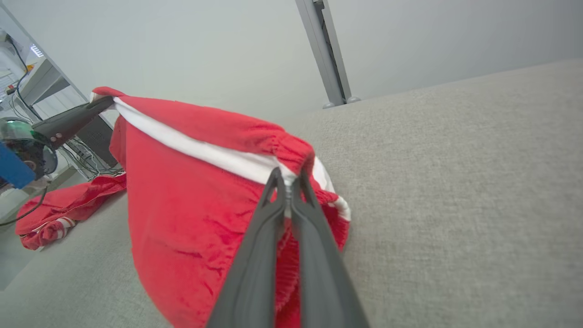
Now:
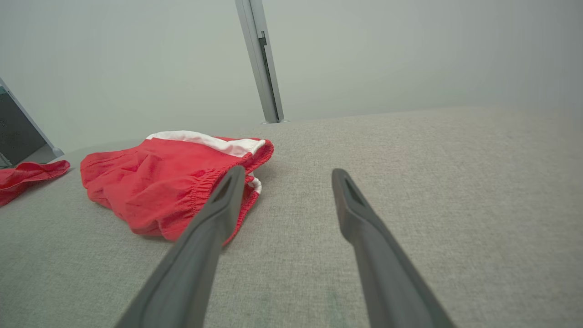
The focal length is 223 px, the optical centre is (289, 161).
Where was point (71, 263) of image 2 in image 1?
[134, 305]
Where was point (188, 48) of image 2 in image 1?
[237, 31]
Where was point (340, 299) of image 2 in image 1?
out of view
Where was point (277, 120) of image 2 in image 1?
[342, 97]
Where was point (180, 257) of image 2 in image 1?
on the gripper
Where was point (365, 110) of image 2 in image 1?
[462, 67]
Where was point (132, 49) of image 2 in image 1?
[183, 45]
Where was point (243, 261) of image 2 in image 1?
out of view
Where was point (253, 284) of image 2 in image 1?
out of view
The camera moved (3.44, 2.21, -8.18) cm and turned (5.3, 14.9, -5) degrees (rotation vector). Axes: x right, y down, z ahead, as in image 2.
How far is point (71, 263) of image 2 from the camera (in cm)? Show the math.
Match in image 1: (134, 305)
Lens distortion: too large to triangulate
Estimated depth ~ 21.5 cm
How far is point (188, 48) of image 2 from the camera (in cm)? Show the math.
Match in image 1: (237, 31)
Lens distortion: small
Corrected for the turn = (237, 31) rotated by (-5.3, -14.9, 5) degrees = (187, 40)
Disparity in y = 40 - 48 = -8 px, too small to triangulate
Estimated depth ~ 63.1 cm
